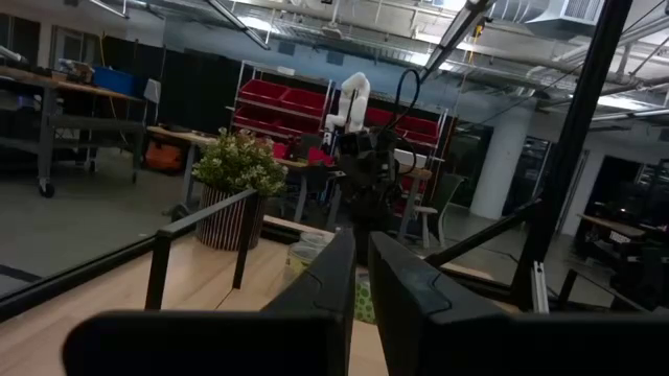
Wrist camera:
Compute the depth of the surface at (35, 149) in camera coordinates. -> 286.3 cm
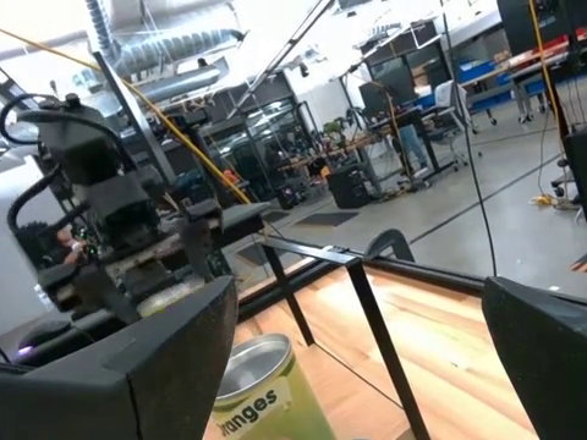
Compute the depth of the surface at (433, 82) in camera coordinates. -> 491.1 cm
